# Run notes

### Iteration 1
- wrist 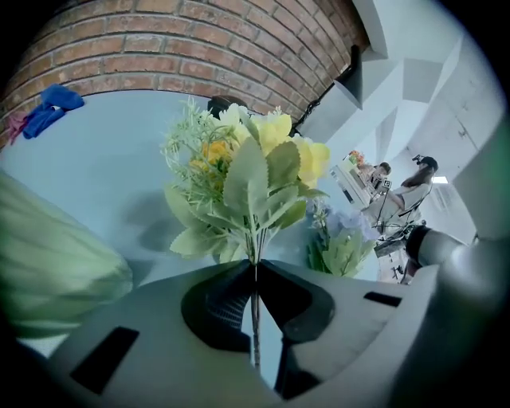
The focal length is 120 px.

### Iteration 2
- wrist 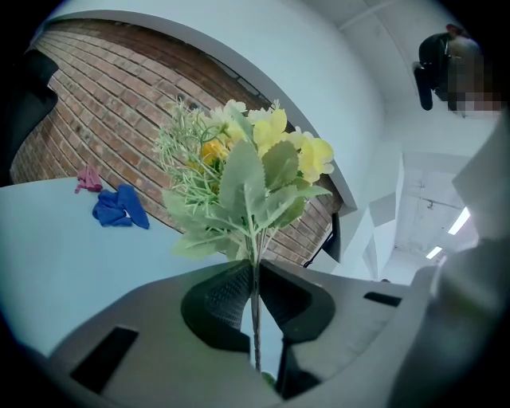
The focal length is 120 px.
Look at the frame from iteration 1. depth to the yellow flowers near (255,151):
0.083 m
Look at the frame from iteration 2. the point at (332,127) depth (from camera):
0.466 m
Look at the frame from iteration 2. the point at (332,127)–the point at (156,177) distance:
0.796 m
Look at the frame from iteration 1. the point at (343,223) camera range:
0.159 m
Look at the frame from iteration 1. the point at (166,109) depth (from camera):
0.201 m
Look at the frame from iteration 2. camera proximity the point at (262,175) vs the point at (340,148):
the point at (262,175)
